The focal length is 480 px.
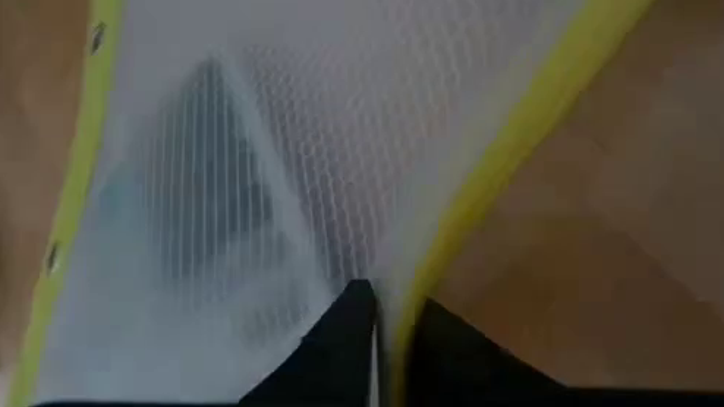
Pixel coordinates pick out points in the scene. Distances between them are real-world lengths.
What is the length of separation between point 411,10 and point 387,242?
0.069 metres

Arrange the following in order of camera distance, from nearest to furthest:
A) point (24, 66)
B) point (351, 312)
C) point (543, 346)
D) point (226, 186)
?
point (351, 312), point (543, 346), point (226, 186), point (24, 66)

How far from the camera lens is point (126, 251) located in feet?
0.742

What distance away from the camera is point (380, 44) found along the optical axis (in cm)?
14.9

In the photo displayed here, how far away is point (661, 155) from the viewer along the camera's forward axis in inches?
4.62

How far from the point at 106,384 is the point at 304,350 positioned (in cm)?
22.6

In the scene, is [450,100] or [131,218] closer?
[450,100]

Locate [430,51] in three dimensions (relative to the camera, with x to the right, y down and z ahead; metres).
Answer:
(0.019, -0.044, 0.141)

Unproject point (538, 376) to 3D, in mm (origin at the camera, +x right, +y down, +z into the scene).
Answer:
(23, 23, 64)

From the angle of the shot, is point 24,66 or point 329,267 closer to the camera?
point 329,267

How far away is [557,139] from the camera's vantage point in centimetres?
12.9

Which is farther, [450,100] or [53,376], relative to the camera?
[53,376]

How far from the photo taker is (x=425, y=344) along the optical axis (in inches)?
2.87

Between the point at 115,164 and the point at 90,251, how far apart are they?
2.15 inches

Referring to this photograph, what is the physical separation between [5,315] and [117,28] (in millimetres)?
236

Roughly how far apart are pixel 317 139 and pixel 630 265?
9.8cm

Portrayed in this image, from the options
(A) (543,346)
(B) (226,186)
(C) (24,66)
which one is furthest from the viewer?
(C) (24,66)

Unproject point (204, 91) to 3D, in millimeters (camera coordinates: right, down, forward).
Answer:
(-64, -45, 190)

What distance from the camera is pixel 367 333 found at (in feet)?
0.253

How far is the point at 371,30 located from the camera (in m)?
0.150

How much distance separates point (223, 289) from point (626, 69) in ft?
0.501

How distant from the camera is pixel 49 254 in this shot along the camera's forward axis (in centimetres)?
27.3

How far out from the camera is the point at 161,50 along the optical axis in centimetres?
20.3
